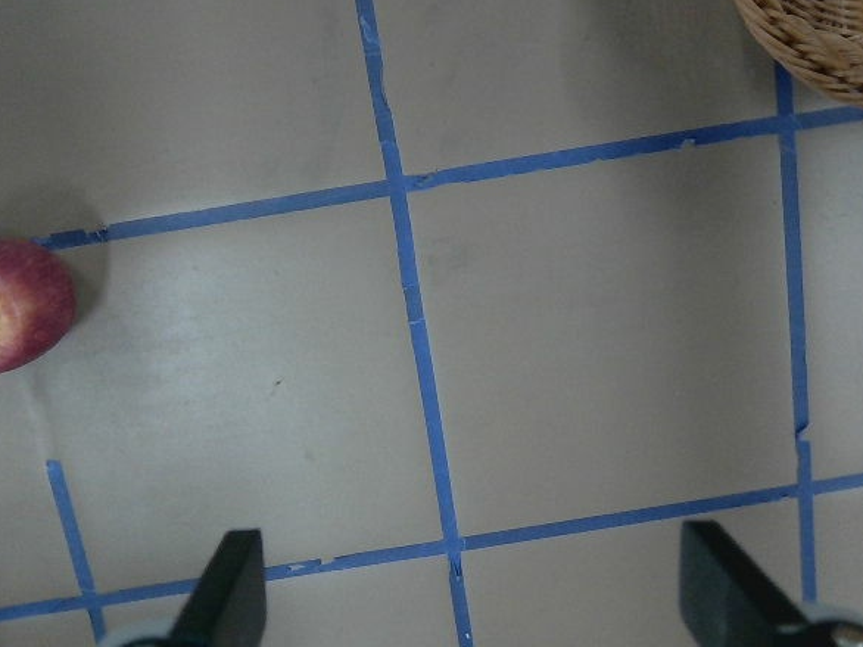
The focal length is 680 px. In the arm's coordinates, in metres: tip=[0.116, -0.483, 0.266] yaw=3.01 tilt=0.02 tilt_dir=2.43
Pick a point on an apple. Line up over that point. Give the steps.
Apple: at (9, 301)
Going straight down, the gripper lands at: (429, 333)
Offset right in the picture ≈ -0.222 m
Offset up in the picture ≈ 0.034 m
Picture right, in the arm's axes = (cos(yaw), sin(yaw)) = (cos(3.01), sin(3.01)) = (-0.991, 0.131)
Picture up, in the arm's axes = (-sin(yaw), cos(yaw)) = (-0.131, -0.991)
Move = offset right * picture right + offset up * picture up = -0.222 * (-0.991, 0.131) + 0.034 * (-0.131, -0.991) = (0.216, -0.063) m
Goal = tip + move = (0.116, -0.483) + (0.216, -0.063) = (0.332, -0.546) m
Distance to move = sqrt(0.216^2 + (-0.063)^2) = 0.225 m
Lined up to begin with (within 0.02 m)? 0.225 >= 0.02, so no
